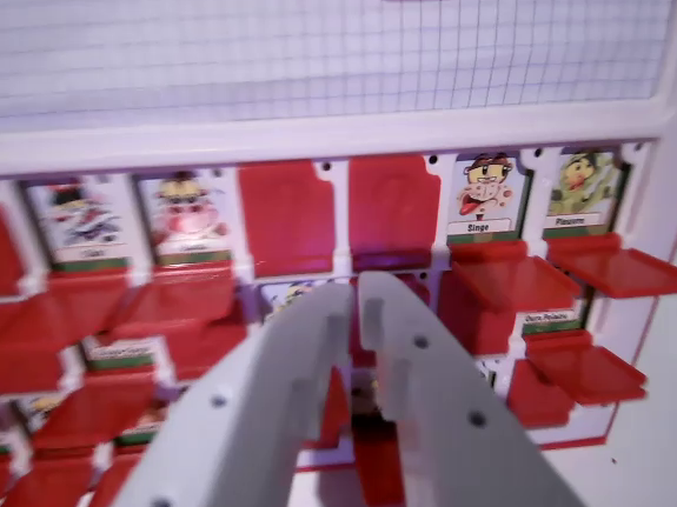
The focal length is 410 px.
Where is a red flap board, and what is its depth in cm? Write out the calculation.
Location: (289, 204)
Endpoints: (245, 220), (333, 214)
Apparent size = √((333 - 245)² + (220 - 214)²) = 88 px
True size ≈ 2.6 cm
Depth = focal length × true size / apparent size = 410 × 2.6 / 88 = 12.1 cm
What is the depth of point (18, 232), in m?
0.118
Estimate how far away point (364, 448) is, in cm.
15.6
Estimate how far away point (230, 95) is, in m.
0.108
